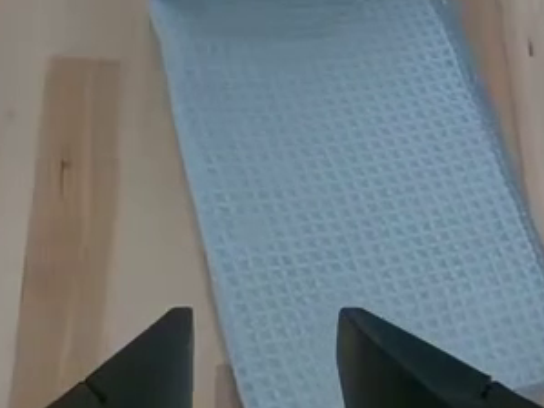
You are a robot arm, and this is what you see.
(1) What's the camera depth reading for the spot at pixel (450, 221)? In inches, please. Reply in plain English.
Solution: I'd say 12.3 inches.
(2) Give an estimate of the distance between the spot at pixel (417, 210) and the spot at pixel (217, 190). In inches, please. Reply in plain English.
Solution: roughly 4.1 inches
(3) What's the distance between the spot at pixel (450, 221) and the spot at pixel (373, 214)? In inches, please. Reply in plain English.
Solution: They're about 1.6 inches apart.
